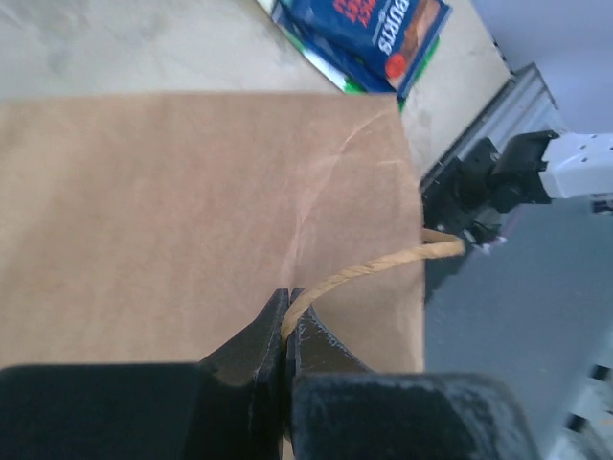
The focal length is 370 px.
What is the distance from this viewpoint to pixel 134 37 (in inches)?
15.24

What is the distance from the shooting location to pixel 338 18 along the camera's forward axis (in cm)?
43.8

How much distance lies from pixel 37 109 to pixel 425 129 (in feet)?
1.577

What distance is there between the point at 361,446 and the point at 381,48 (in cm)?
50.6

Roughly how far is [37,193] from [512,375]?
70.2 centimetres

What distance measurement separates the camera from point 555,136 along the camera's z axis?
44.2cm

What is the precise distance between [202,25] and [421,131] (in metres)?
0.330

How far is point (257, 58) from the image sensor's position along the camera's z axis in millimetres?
446

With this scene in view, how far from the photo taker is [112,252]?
32.4cm

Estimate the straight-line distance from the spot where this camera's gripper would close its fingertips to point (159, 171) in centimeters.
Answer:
26.1

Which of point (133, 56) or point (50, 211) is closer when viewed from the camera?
point (50, 211)

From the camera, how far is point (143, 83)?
39.0 centimetres

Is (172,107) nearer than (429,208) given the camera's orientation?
Yes

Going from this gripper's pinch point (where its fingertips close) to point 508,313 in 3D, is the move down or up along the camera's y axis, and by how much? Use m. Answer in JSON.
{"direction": "down", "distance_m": 0.109}

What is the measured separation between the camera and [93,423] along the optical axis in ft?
0.098

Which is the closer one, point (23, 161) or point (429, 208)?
point (23, 161)

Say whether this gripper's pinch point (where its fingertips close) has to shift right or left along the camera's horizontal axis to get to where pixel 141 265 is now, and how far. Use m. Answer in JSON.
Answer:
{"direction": "left", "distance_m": 0.139}

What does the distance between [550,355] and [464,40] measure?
22.25 inches

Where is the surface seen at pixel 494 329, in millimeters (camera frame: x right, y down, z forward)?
(297, 155, 599)

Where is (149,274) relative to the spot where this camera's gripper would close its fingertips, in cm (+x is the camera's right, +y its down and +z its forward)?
(-13.0, 1.0, 16.8)

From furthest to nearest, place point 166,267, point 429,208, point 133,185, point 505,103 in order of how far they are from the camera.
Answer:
point 505,103, point 429,208, point 133,185, point 166,267

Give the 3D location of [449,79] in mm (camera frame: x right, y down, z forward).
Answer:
(219, -244, 585)

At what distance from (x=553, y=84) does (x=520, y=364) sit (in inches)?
19.72

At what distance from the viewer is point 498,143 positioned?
24.48 inches

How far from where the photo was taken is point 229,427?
1.84 inches

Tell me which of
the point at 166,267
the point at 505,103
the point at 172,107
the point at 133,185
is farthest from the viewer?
the point at 505,103

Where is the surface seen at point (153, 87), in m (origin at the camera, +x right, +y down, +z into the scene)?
(-0.168, -0.155, 0.394)
